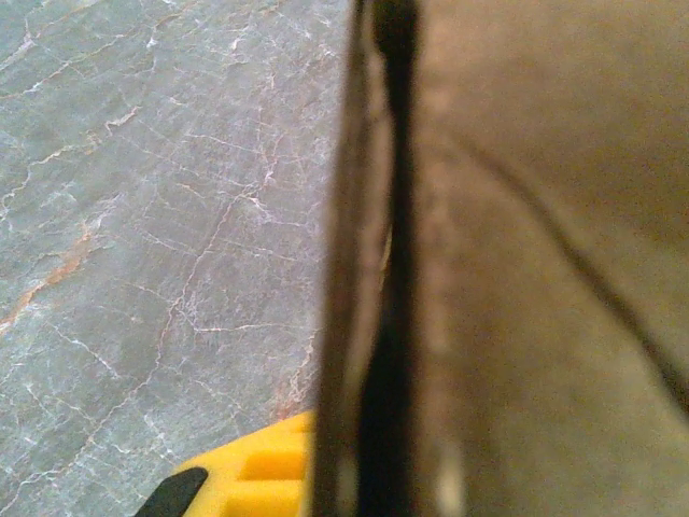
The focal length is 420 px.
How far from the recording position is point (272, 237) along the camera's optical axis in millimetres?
165

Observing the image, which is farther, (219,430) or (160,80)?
(160,80)

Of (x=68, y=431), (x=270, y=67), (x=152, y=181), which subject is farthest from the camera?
(x=270, y=67)

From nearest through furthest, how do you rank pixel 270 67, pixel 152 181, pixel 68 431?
pixel 68 431, pixel 152 181, pixel 270 67

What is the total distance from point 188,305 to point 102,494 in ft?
0.213

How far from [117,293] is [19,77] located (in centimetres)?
11.5

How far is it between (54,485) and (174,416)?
41 millimetres

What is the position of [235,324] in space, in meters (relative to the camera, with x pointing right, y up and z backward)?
(-0.038, -0.024, -0.153)

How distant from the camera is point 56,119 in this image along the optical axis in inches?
7.04

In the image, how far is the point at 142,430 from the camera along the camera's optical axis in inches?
5.49

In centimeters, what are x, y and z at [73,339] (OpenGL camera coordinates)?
(-9.4, -2.8, -14.8)

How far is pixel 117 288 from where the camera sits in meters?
0.155

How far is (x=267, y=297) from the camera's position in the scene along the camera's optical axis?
0.156m

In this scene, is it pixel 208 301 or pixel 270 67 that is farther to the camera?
pixel 270 67

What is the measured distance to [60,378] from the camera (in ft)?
0.472

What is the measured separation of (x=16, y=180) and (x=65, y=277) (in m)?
0.049

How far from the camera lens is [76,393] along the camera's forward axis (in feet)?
0.467

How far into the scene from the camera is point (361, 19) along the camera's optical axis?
0.205 meters

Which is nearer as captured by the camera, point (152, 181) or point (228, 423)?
point (228, 423)

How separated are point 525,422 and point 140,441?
12.3 cm

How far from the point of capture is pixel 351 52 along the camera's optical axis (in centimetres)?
19.8

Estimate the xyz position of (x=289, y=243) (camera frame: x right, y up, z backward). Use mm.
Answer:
(-19, 6, -164)

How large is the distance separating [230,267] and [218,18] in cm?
12.7
